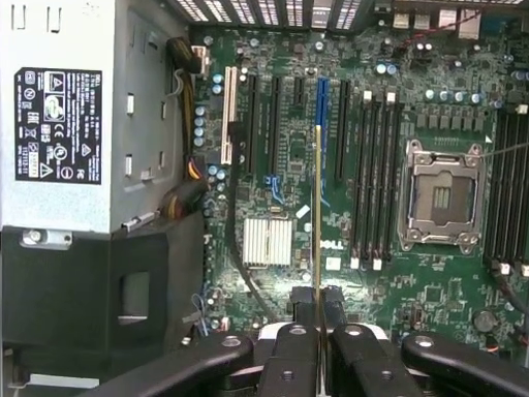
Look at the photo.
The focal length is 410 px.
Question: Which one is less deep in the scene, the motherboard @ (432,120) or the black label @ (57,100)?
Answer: black label

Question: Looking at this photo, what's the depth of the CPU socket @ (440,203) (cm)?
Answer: 37.2

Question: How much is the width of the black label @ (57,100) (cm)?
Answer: 4.9

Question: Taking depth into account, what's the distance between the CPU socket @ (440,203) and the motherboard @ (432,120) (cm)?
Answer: 7.6

